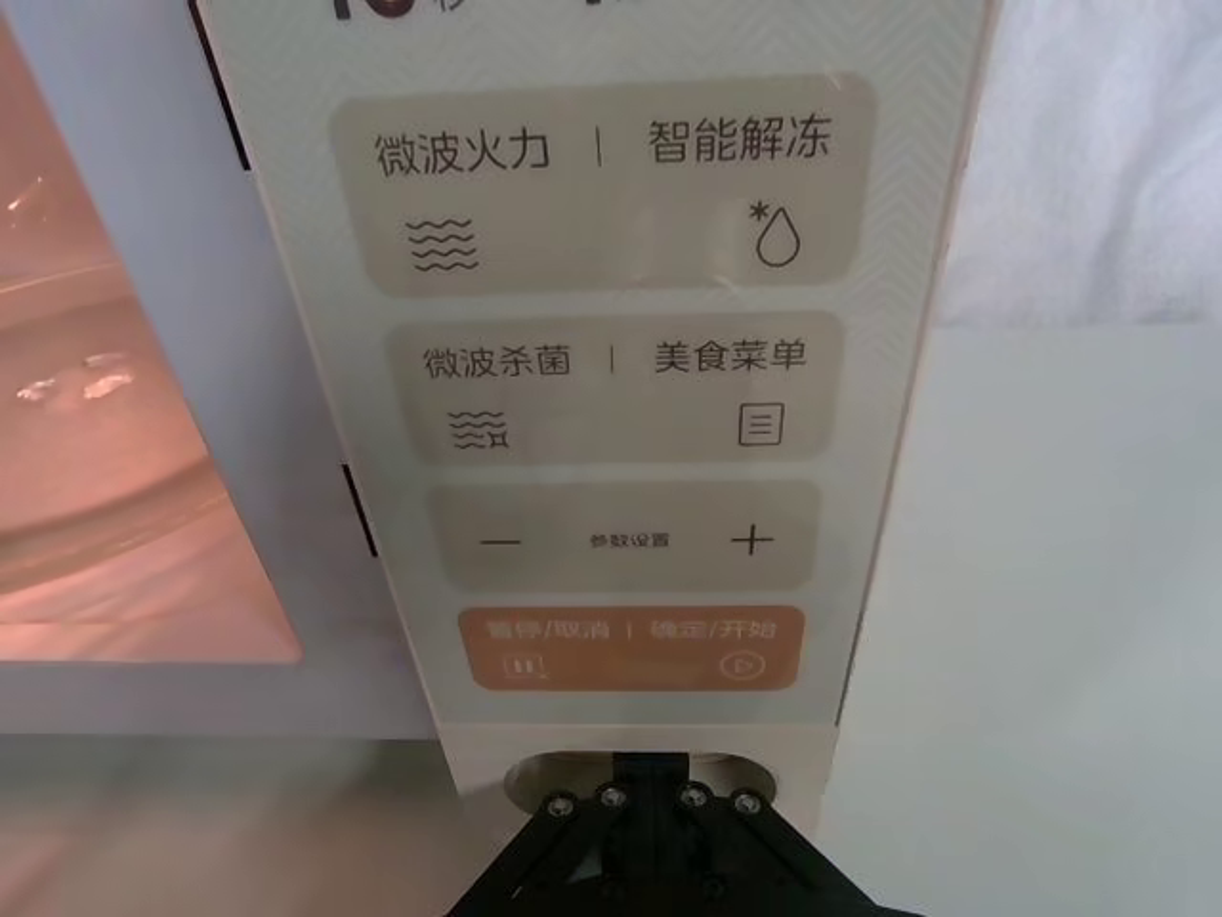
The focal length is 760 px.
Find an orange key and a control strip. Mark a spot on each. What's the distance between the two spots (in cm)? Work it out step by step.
Orange key: pixel (631, 648), depth: about 13.2 cm
Control strip: pixel (611, 365), depth: about 9.8 cm
Gap in the image plane: about 4.5 cm
Depth gap = 13.2 - 9.8 = 3.4 cm
Distance = sqrt(gap in the image plane^2 + depth gap^2) = sqrt(4.5^2 + 3.4^2) = 5.6 cm
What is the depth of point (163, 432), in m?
0.260
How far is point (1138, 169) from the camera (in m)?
0.420
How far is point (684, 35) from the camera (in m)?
0.074
